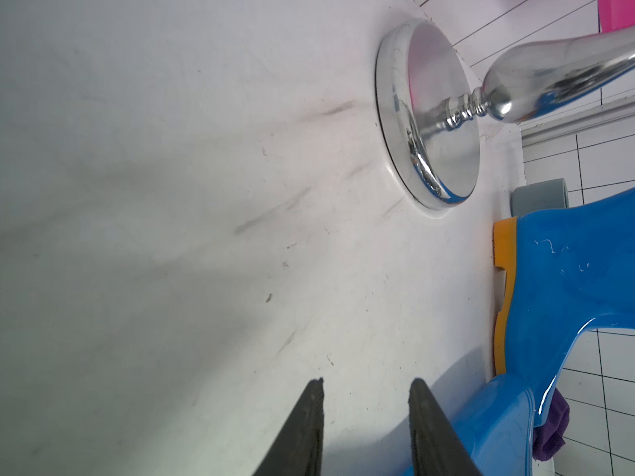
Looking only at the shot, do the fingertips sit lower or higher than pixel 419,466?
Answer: In the shot, the fingertips appear higher than pixel 419,466.
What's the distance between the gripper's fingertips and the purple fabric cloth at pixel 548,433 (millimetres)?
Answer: Approximately 414 millimetres.
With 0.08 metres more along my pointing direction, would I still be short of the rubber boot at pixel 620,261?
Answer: yes
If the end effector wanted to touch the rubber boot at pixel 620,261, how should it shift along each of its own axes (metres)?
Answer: The hand-frame displacement from the fingertips to the rubber boot at pixel 620,261 is 0.273 metres to the right, 0.056 metres down and 0.171 metres forward.
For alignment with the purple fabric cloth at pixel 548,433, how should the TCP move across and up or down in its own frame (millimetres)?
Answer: It's 258 millimetres to the right and 290 millimetres down.
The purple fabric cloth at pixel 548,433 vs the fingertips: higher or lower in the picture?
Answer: In the picture, the purple fabric cloth at pixel 548,433 appears lower than the fingertips.
